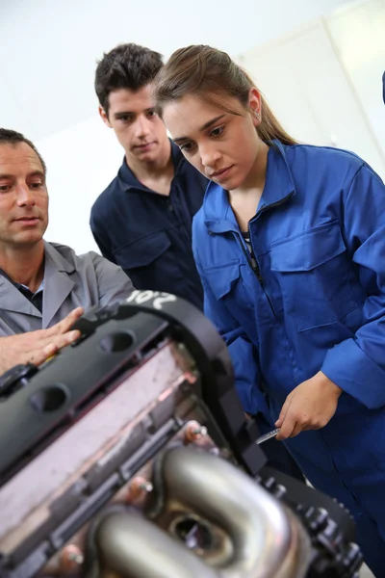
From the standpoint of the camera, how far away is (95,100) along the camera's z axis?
329 cm

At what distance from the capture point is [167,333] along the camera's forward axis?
630 mm

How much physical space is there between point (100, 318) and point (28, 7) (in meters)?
2.96

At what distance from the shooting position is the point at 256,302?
1.11 metres

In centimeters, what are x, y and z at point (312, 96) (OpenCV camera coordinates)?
(72, -116, 319)

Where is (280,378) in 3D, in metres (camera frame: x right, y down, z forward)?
(0.19, 0.20, 1.17)

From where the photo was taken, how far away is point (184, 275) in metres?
1.80

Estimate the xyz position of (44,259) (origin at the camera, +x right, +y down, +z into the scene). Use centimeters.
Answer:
(-38, -8, 136)

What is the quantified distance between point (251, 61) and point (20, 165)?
7.48ft

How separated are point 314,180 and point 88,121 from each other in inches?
104

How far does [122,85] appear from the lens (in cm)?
162

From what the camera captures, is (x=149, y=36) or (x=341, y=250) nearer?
(x=341, y=250)

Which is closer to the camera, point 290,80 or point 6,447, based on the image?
point 6,447

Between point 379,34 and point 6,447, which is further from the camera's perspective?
point 379,34

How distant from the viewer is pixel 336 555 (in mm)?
564

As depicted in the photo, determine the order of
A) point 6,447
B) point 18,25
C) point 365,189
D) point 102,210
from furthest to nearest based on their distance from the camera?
point 18,25, point 102,210, point 365,189, point 6,447

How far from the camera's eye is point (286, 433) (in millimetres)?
915

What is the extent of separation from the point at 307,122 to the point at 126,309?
2889 millimetres

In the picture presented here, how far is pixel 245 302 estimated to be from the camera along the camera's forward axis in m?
1.16

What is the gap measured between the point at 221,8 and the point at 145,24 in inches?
17.7

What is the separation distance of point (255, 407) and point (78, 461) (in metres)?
0.71

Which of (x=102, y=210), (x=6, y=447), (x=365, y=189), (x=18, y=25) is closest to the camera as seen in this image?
(x=6, y=447)

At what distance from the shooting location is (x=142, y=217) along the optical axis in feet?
5.89
